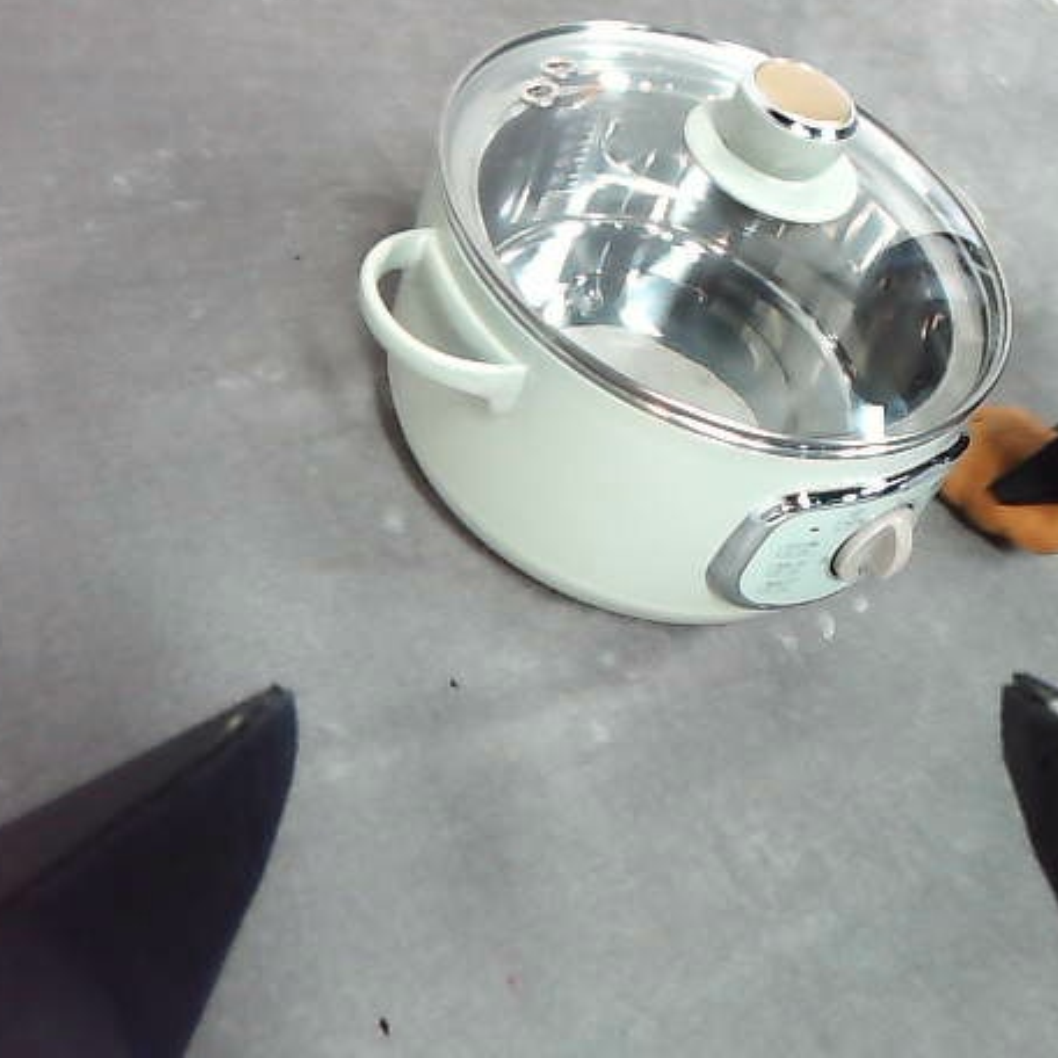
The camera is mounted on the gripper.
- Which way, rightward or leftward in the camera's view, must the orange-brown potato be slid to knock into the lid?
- Leftward.
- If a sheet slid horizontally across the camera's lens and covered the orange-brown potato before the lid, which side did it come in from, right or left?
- Right.
